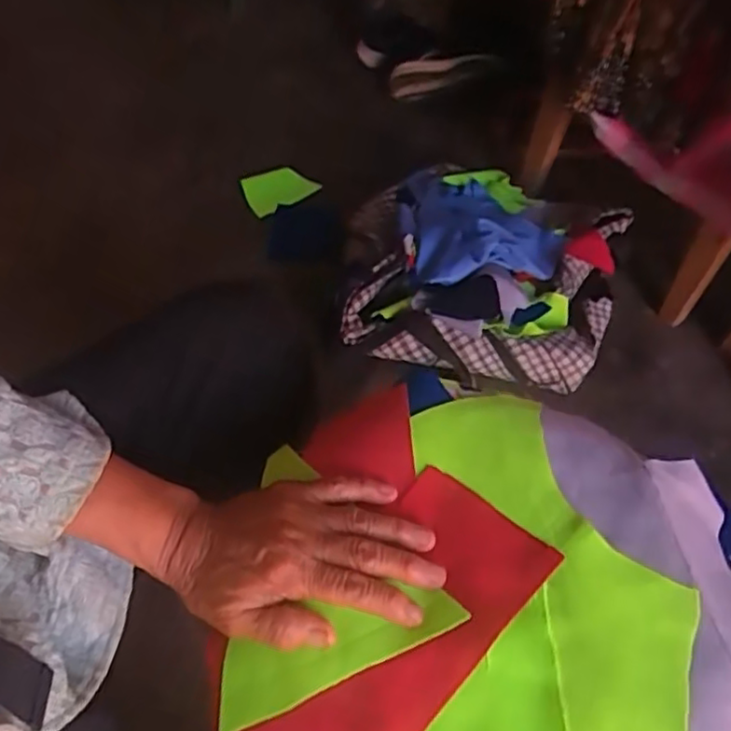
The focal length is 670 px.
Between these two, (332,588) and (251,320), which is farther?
(251,320)

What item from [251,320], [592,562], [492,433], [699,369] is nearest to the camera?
[592,562]

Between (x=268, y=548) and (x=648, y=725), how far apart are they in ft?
0.727

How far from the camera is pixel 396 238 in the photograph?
104.6cm

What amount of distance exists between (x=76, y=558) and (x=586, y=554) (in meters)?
0.313

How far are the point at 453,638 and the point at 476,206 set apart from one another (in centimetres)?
82.3

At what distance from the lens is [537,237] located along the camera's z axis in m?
1.024

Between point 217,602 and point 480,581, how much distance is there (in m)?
0.152

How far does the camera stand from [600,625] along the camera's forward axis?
0.377m

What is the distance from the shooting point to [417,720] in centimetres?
35.2

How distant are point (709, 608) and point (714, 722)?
0.194 ft

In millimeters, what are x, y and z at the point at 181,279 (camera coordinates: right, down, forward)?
(-339, -159, 1232)

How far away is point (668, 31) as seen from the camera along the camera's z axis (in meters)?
0.761

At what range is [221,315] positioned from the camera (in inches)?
45.26

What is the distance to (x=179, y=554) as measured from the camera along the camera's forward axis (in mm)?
392

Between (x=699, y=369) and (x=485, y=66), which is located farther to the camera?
(x=485, y=66)

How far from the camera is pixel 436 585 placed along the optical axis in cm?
39.2

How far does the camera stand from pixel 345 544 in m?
0.391

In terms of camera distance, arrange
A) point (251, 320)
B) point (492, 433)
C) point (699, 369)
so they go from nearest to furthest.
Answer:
point (492, 433), point (699, 369), point (251, 320)

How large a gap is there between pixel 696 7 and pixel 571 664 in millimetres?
731

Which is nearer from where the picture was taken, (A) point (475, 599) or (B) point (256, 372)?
(A) point (475, 599)

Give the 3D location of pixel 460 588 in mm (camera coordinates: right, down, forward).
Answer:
(55, 131, 391)

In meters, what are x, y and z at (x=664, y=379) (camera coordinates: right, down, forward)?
(0.451, 0.020, 1.009)
